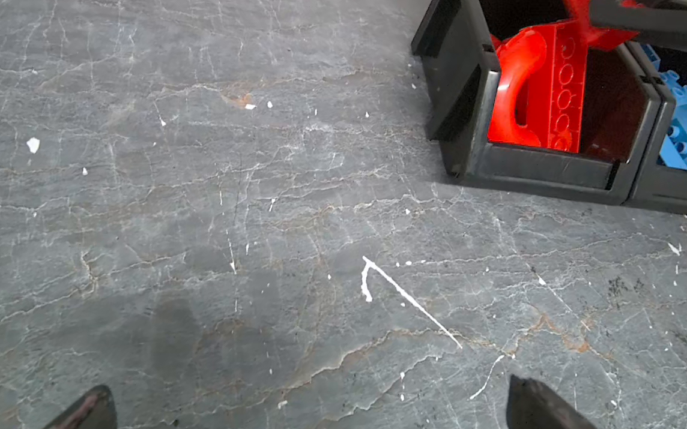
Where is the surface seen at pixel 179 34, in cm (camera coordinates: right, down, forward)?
(-12.5, -12.9, 29.2)

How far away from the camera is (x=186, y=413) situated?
0.182 metres

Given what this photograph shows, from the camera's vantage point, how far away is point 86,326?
0.610 feet

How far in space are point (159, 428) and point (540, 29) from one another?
1.012 ft

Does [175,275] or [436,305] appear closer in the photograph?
[175,275]

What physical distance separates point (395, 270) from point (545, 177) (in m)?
0.115

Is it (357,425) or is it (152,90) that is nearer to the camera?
(357,425)

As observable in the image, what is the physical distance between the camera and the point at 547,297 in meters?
0.264

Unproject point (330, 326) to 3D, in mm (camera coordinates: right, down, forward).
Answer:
(-8, 55, 218)

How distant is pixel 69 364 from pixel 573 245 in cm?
30.7

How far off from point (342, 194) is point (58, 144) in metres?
0.173

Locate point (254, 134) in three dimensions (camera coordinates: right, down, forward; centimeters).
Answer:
(-6.0, -5.1, 26.5)

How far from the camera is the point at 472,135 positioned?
0.242 metres

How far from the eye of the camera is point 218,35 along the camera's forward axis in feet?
0.991

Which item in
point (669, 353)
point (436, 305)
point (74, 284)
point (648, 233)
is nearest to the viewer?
point (74, 284)

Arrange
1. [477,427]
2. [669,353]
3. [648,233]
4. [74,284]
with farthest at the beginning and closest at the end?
[648,233] → [669,353] → [477,427] → [74,284]

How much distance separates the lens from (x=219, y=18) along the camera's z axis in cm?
31.2

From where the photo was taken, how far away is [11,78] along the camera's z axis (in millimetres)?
237

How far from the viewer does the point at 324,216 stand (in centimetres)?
24.9

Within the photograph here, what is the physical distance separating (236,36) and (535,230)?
0.852ft

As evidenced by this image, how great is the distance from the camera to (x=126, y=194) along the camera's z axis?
22.2cm

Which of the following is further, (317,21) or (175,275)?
(317,21)

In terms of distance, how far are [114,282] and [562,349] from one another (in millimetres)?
251
